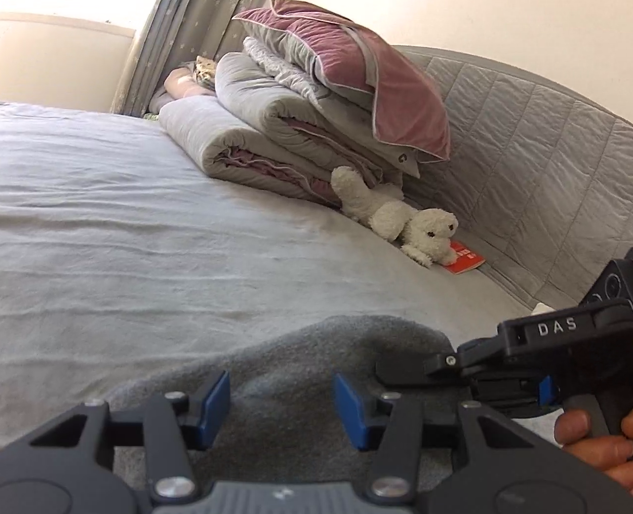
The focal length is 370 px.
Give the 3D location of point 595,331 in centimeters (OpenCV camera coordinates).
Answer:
(13.2, 3.0, 13.4)

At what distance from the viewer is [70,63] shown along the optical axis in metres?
1.67

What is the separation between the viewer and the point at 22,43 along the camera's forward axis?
140.1cm

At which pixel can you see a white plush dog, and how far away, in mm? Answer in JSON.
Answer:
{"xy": [404, 220], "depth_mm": 808}

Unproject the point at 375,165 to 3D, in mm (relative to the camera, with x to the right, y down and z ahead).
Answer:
(161, -247, 965)

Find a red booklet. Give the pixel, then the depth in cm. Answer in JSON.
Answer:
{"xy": [463, 260], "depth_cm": 85.7}

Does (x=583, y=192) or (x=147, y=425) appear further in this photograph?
(x=583, y=192)

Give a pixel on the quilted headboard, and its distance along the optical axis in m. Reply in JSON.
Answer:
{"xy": [557, 141], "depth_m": 0.846}

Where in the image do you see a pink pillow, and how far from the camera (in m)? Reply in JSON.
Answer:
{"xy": [342, 55], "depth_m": 0.669}

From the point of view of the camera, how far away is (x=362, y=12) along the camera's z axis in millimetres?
1498

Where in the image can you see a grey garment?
(286, 354)

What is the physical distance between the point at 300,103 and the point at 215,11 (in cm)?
190.8

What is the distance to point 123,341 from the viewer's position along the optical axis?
9.20 inches

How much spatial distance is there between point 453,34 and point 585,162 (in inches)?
28.16

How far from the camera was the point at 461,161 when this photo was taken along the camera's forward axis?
3.392 ft

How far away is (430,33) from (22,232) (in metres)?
1.49

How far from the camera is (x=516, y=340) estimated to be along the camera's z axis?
5.87 inches

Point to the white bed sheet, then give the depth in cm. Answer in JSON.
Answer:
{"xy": [63, 240], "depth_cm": 31.7}

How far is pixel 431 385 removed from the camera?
17.0cm

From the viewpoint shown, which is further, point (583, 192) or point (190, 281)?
point (583, 192)

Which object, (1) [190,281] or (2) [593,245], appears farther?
(2) [593,245]

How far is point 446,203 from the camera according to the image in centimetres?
104.0

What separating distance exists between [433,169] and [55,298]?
3.487ft
